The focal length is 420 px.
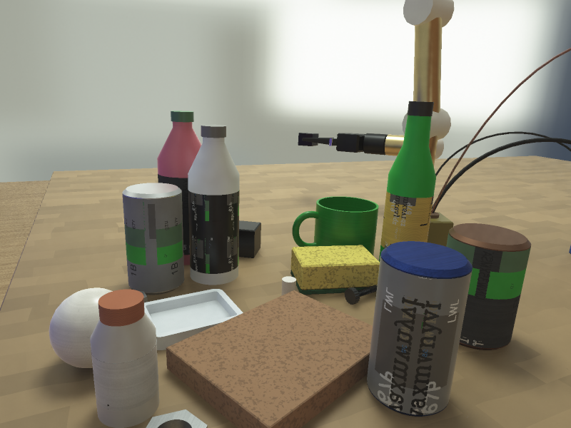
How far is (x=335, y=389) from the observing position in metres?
0.333

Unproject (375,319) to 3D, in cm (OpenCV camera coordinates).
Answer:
(7.1, 8.4, 33.2)

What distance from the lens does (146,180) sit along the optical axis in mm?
1097

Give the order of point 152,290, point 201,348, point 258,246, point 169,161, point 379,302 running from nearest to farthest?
point 379,302
point 201,348
point 152,290
point 169,161
point 258,246

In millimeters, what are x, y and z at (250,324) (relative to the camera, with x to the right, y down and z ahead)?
(-33, 105, 399)

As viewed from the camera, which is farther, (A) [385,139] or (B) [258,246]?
(A) [385,139]

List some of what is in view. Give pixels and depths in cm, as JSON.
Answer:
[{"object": "bolt", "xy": [355, 294], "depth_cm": 48.4}, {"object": "mug", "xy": [341, 222], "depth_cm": 57.7}, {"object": "cap", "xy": [288, 284], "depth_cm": 49.0}, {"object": "bottle", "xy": [124, 360], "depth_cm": 28.7}]

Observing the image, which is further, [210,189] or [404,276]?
[210,189]

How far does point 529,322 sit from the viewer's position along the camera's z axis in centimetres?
46.9

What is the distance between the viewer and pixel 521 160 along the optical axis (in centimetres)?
177.8

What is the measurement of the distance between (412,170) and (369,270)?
0.441 ft

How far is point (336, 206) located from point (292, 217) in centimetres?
18.1

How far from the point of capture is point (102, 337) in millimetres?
286

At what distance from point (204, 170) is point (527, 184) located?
1.132m

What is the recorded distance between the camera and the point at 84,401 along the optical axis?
32.4cm

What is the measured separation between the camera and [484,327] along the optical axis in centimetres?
40.3

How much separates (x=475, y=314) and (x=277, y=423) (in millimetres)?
226

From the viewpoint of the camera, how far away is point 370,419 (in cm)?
31.9
